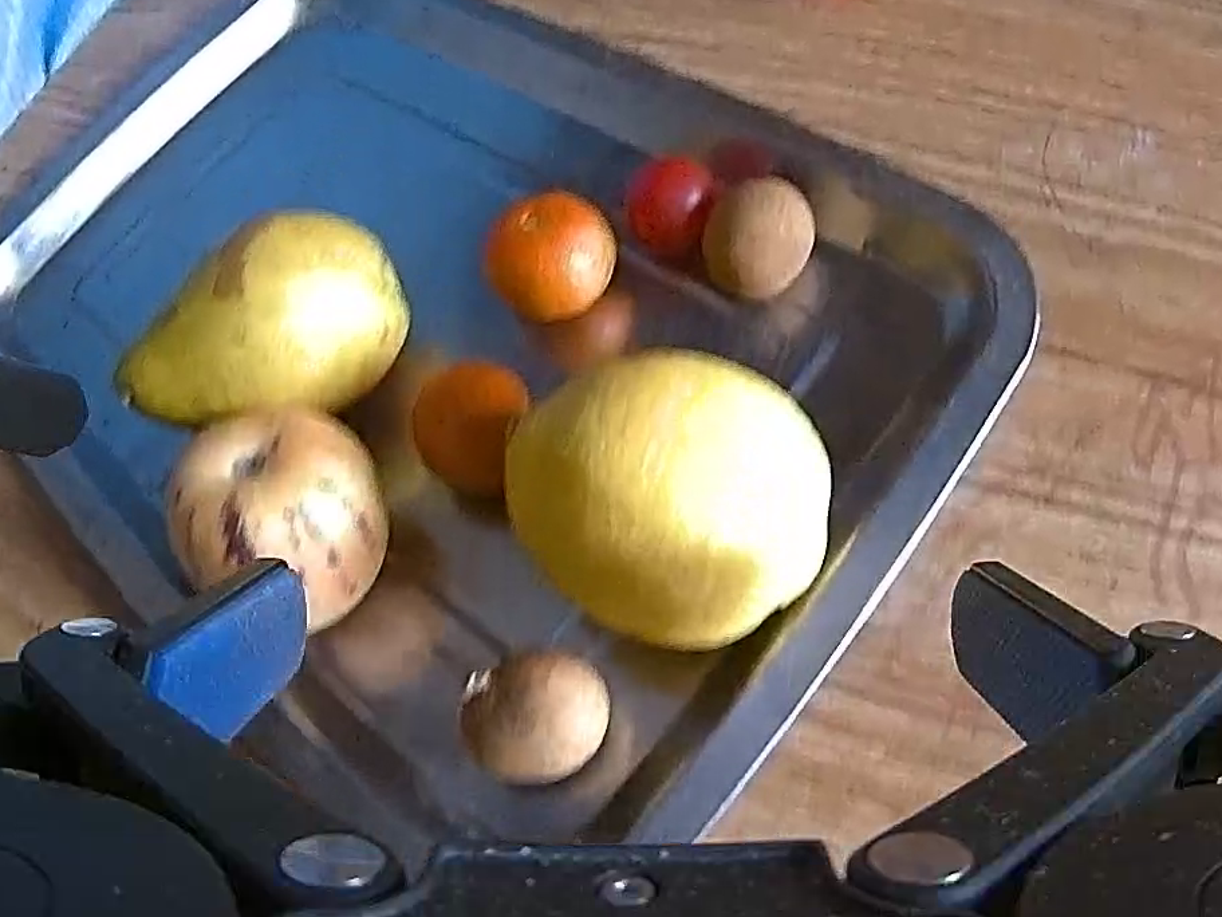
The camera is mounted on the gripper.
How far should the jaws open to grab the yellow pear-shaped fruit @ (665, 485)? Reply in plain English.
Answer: Measured across, the yellow pear-shaped fruit @ (665, 485) comes to 2.2 in.
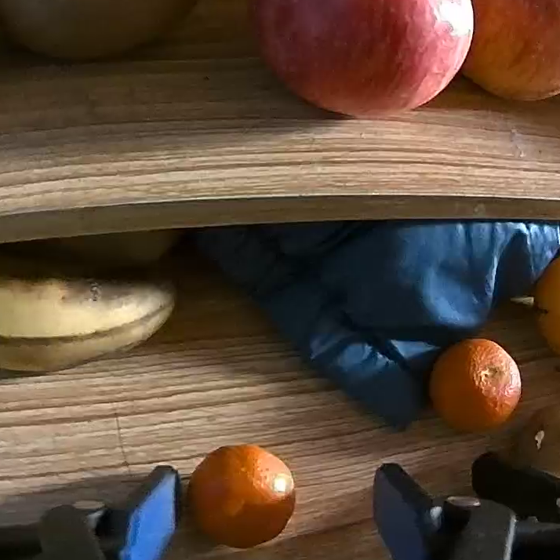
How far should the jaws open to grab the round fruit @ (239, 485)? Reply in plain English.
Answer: Measured across, the round fruit @ (239, 485) comes to 1.1 in.
